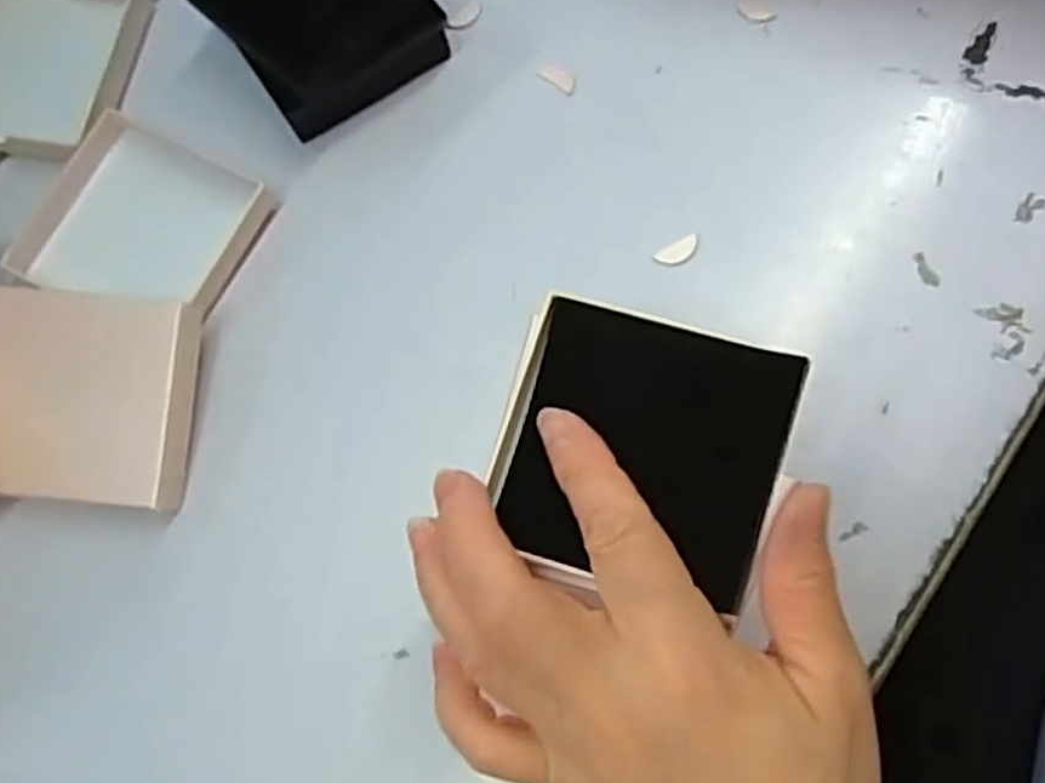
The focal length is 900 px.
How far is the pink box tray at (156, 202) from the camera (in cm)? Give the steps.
Edges: (52, 187), (232, 278)
Physical size ≈ 7.8 cm
Size in the image = √((232 − 52)² + (278 − 187)²) = 202 px
Depth = focal length × physical size ÷ size in the image = 900 × 7.8 ÷ 202 = 34.8 cm
